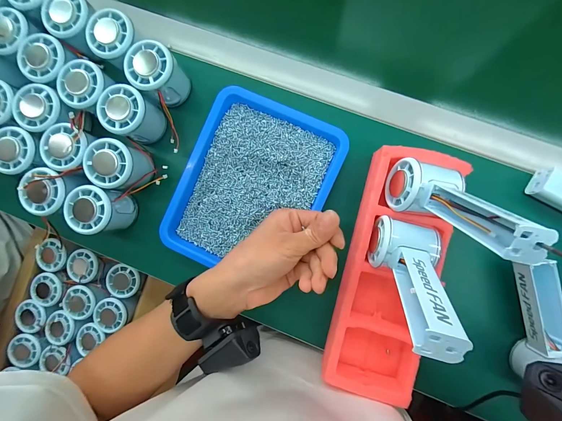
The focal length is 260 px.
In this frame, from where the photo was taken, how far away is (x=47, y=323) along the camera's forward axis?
1.476 ft

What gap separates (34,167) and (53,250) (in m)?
0.18

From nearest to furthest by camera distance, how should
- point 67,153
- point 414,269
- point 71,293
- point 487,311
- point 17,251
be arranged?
point 414,269 < point 67,153 < point 487,311 < point 71,293 < point 17,251

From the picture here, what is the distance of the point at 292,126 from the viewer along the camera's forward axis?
0.33 m

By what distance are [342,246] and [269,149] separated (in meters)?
0.15

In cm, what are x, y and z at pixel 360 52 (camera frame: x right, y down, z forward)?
(37.1, -73.7, 122.5)

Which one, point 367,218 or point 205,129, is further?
point 205,129

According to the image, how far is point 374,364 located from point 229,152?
31.2 cm

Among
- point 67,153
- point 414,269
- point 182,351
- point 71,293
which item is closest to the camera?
point 414,269

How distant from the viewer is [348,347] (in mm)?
320

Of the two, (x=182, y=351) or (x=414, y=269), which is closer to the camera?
(x=414, y=269)

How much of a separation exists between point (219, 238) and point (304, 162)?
14.4 centimetres

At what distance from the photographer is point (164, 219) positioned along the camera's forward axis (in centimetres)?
33.1

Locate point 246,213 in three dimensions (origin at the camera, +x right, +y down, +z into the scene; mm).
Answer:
(-43, 3, 330)

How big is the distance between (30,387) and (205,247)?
0.19 meters

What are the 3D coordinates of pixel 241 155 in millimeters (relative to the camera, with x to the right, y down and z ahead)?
(-50, -69, 332)

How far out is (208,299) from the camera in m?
0.24

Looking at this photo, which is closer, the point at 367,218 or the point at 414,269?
the point at 414,269

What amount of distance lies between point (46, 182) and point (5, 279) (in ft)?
1.23

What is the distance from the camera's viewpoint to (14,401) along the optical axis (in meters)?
0.20

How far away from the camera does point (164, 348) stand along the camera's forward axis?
253 mm

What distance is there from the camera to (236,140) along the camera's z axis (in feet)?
1.09

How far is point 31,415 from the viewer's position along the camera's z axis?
19.2cm
